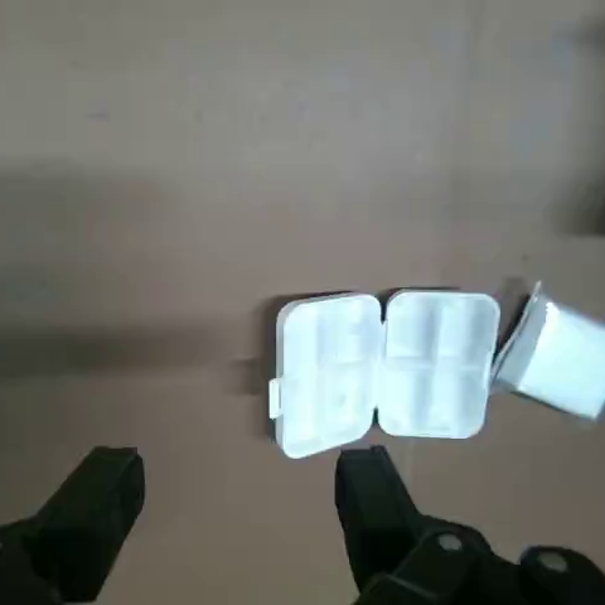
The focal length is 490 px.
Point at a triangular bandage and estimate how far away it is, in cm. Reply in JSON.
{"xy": [579, 358], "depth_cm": 37.2}
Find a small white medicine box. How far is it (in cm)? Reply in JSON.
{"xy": [440, 366], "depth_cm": 35.1}
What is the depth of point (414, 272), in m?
0.344
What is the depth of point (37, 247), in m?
0.286
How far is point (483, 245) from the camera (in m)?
0.349
